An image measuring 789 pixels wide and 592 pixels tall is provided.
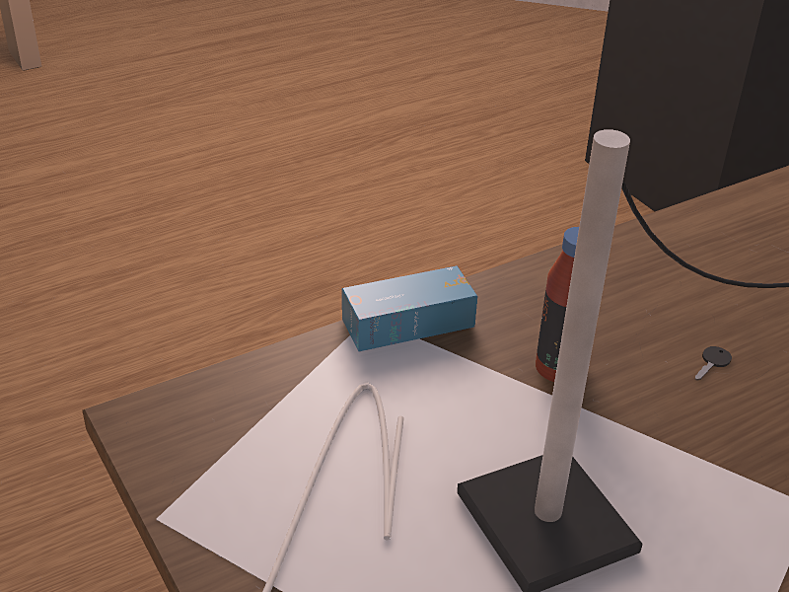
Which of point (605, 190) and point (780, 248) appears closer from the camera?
point (605, 190)

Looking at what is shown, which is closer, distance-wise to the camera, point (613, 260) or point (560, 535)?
point (560, 535)

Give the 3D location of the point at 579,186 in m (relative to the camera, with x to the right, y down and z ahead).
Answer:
(0.502, -0.296, 2.943)

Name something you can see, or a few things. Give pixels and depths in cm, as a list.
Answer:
- key (714, 359): 104.0 cm

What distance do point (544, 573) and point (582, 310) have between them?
0.725 feet

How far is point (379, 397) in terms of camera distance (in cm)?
98.2

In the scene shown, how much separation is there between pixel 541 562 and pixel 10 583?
1.337 m

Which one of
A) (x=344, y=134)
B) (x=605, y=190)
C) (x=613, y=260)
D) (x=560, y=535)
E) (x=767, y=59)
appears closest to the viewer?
(x=605, y=190)

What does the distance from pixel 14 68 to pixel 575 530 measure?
3.018m

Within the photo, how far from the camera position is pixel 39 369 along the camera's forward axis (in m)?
2.309

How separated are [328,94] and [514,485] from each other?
2.575 meters

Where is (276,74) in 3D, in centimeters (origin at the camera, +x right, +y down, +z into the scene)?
(-37.2, -69.9, 342.2)

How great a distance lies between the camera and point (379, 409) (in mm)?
969

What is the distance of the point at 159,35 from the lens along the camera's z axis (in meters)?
3.626

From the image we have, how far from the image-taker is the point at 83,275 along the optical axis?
257.1 centimetres

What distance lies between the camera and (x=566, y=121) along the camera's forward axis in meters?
3.229

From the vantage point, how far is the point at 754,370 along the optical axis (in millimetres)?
1034

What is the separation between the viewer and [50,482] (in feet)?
6.754
